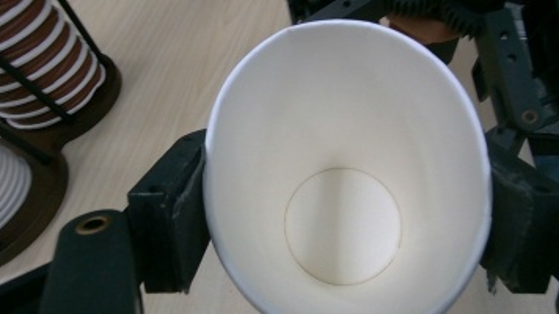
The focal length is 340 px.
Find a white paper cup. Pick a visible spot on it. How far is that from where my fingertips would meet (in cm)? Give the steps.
Where the fingertips would meet: at (331, 148), depth ≈ 11.4 cm
White paper cup: at (347, 168), depth ≈ 13.0 cm
Forward = object depth - fingertip depth = 13.0 - 11.4 = 1.6 cm
Right of the fingertips ≈ 0.7 cm
Down from the fingertips ≈ 0.9 cm
Distance = √(forward² + right² + down²) = √(1.6² + 0.7² + 0.9²) = 2.0 cm
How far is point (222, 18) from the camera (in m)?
0.356
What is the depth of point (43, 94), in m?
0.251
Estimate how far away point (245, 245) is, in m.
0.082
